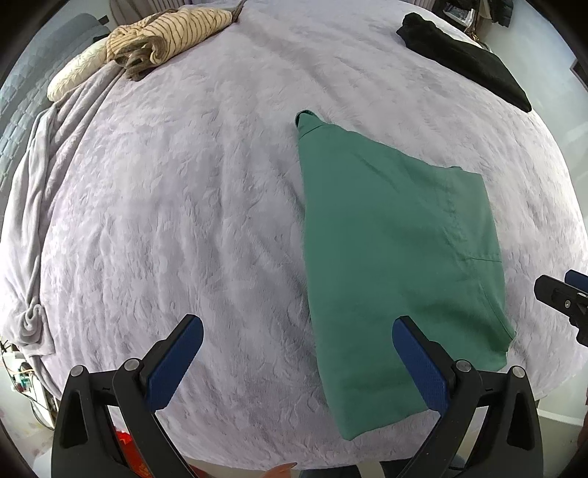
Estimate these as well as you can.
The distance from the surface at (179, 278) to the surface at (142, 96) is 54.5 centimeters.
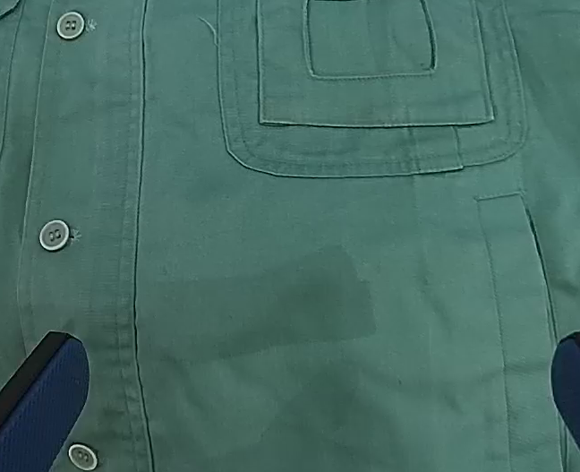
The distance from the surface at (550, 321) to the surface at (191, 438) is 16.3 centimeters.
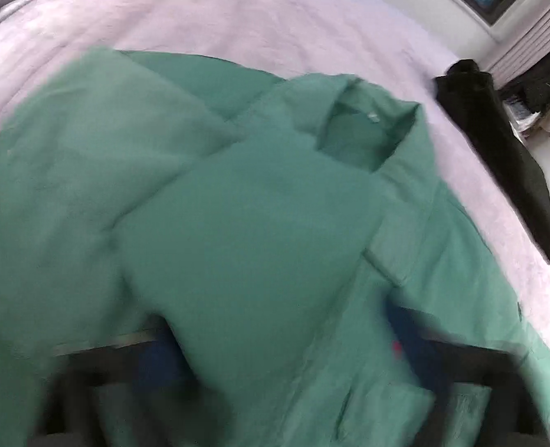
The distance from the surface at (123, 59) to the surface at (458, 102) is 46.3 centimeters.
